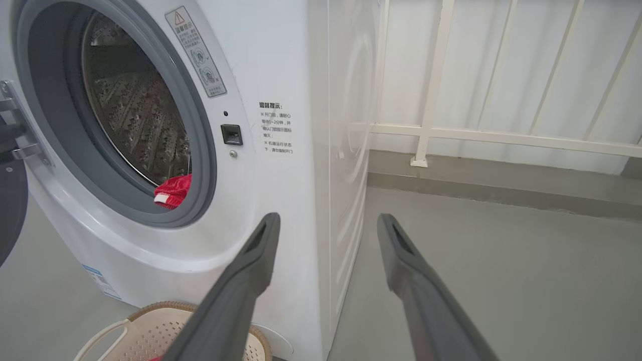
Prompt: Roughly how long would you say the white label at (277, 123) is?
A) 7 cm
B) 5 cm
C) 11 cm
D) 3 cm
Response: B)

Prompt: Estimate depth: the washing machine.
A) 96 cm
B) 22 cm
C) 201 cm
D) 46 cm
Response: B)

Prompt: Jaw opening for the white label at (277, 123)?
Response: 3 cm

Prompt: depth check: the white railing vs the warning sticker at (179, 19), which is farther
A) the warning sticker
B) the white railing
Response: B)

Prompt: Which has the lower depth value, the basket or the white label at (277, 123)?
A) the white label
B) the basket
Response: A)

